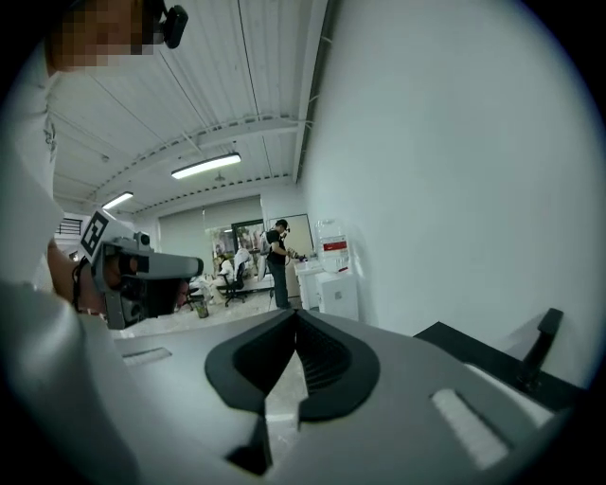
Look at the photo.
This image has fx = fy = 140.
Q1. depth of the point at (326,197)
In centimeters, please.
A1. Approx. 183.0cm

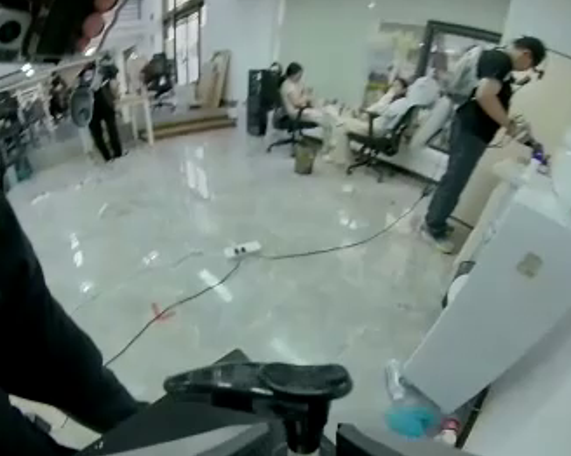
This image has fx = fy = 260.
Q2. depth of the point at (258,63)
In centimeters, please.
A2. Approx. 428.9cm

